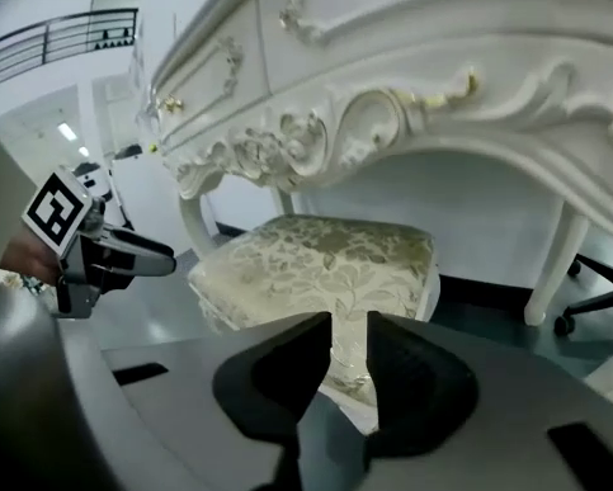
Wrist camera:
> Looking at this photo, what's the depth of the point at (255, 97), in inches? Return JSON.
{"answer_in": 6.2}
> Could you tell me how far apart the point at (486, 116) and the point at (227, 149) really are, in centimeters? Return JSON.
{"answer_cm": 25.0}
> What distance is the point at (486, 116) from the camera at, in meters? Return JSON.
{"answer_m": 0.051}
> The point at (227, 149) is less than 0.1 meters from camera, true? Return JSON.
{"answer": false}
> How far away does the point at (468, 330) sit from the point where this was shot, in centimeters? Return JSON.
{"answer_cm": 45.7}
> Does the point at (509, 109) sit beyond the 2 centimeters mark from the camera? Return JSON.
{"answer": true}
